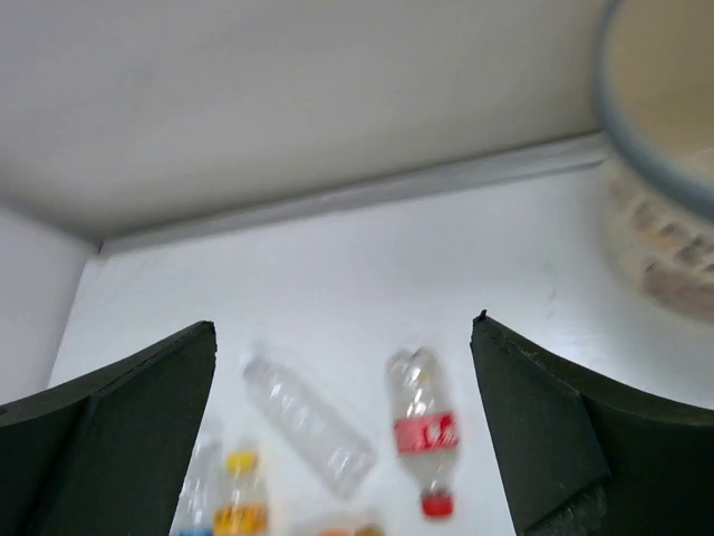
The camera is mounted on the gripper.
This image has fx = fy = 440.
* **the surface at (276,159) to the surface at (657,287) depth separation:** 0.257 m
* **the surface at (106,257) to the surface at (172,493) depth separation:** 0.721 m
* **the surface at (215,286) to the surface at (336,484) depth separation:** 0.192 m
